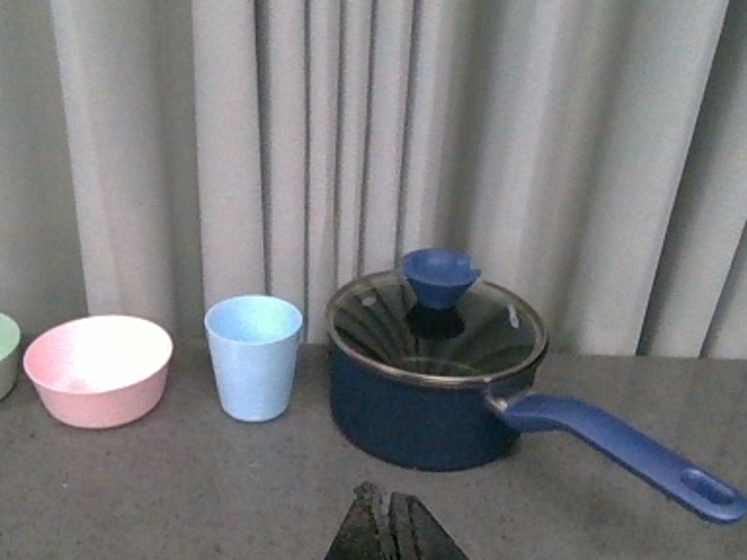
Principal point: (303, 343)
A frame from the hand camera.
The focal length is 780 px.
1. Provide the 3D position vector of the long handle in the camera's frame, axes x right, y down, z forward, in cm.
(21.7, 8.1, 42.4)
